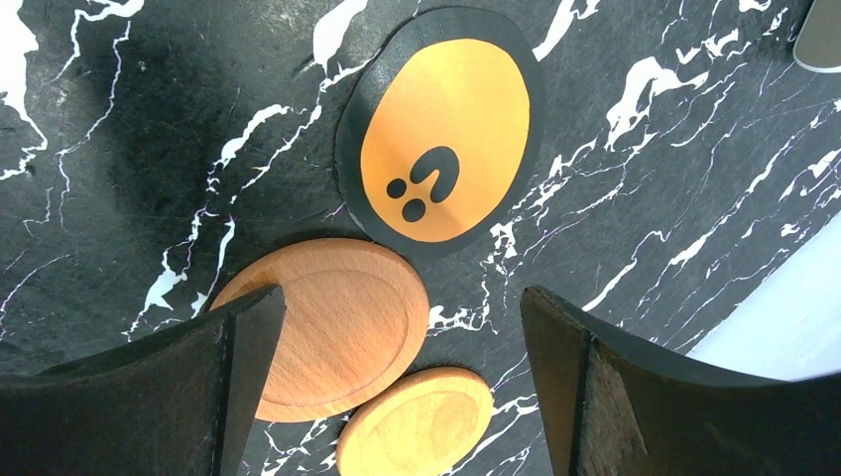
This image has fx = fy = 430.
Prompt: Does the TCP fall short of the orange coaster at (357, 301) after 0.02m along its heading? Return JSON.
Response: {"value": false}

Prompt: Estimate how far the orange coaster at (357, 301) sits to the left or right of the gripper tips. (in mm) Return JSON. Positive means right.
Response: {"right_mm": -17}

